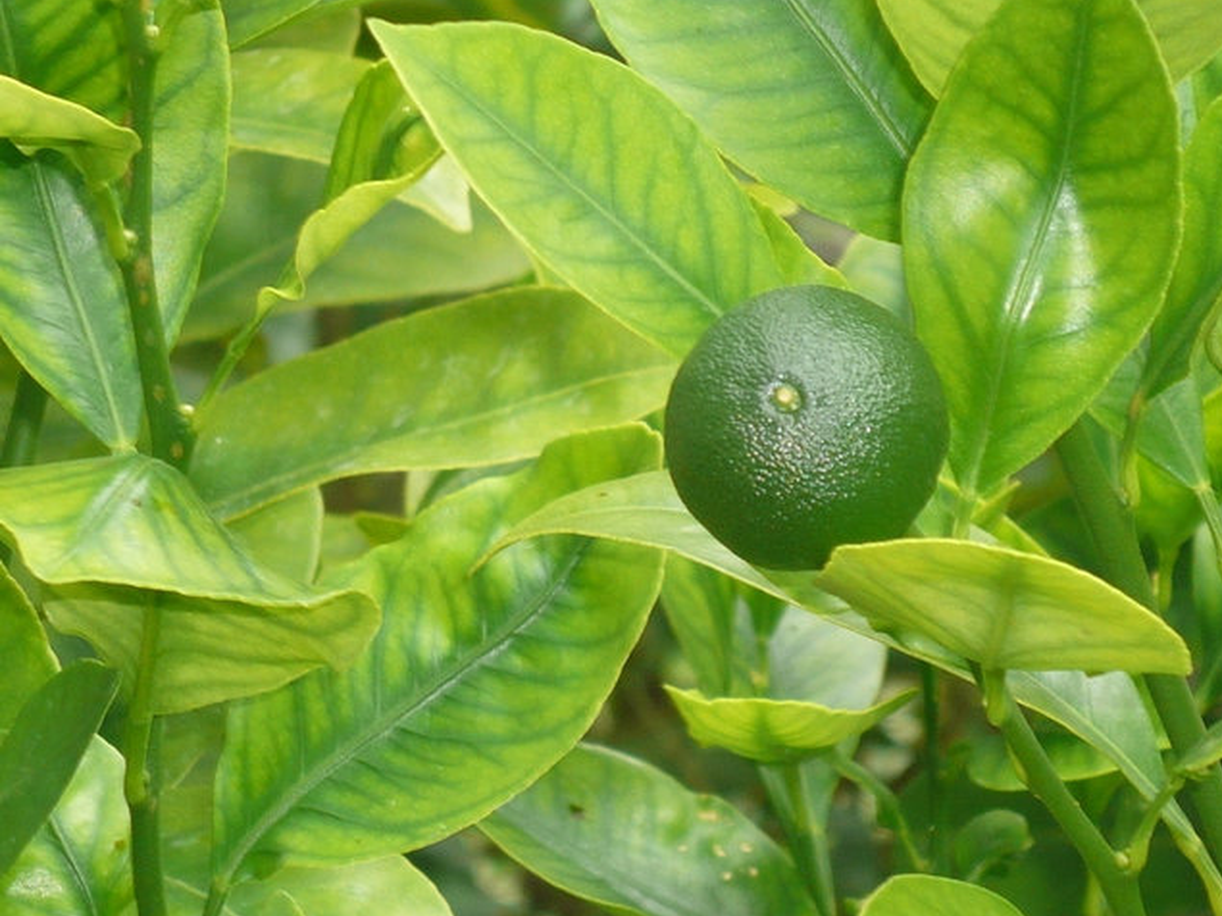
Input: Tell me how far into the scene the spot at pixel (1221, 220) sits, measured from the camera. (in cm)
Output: 47.2 centimetres.
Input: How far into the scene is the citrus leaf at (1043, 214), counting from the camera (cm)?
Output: 45.4 centimetres.
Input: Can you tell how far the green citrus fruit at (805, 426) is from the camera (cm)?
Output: 42.5 centimetres.
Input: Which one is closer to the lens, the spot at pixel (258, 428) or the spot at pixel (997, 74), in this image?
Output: The spot at pixel (997, 74).
